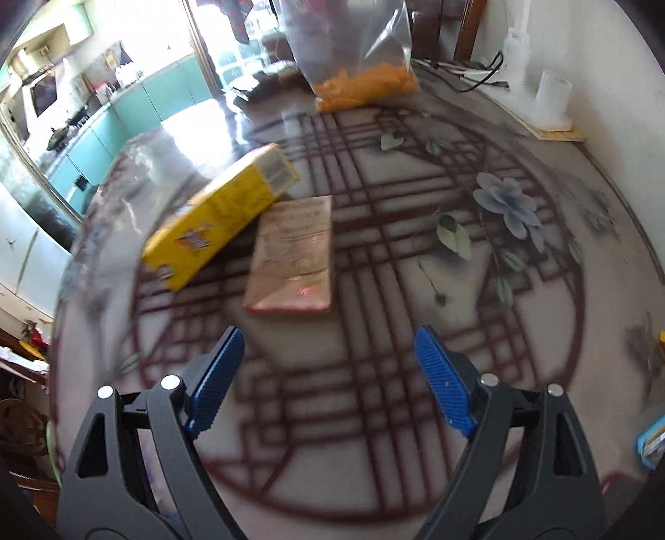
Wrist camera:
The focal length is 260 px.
### What depth does the camera see the yellow box at (x=220, y=216) at? Roughly is fine.
About 7 in.

### Find the distance between the spot at pixel (x=153, y=254) and the camera. Roughly is fine.
Roughly 6 in.

### the camera and the spot at pixel (x=257, y=108) less than 20 in apart? Write 1 for yes and 0 for no.
1

### As seen in the photo, which lies farther from the camera: the spot at pixel (x=369, y=407) or the flat tan packet at (x=291, y=257)?
The more distant is the flat tan packet at (x=291, y=257).

### Tell me how far into the scene the spot at pixel (x=222, y=202) sits, measured from the camera. Roughly is fine.
Looks like 7 in.

### Distance of the yellow box at (x=220, y=216) relative to the table at (x=540, y=266)? Roughly is fine.
Looks like 10 in.

